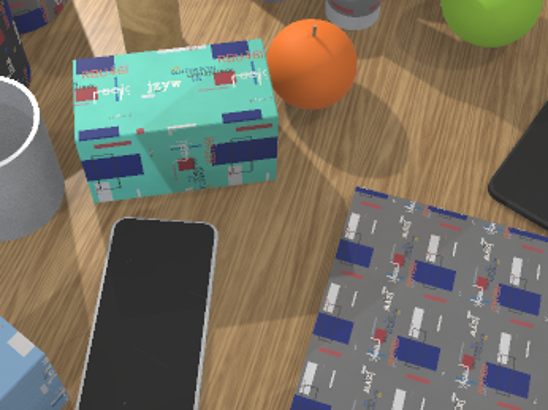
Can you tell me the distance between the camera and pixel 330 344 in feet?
1.635

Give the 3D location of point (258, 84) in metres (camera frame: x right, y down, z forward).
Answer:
(-0.010, -0.076, 0.520)

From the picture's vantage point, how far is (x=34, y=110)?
49.8cm

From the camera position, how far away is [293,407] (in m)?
0.479

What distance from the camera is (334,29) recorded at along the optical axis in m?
0.570

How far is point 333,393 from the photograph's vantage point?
484 mm

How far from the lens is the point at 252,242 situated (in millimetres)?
546

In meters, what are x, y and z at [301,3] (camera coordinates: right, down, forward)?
(0.022, -0.162, 0.657)

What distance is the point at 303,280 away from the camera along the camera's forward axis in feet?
1.748

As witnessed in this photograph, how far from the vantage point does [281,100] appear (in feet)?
1.990

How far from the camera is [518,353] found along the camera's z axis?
19.60 inches
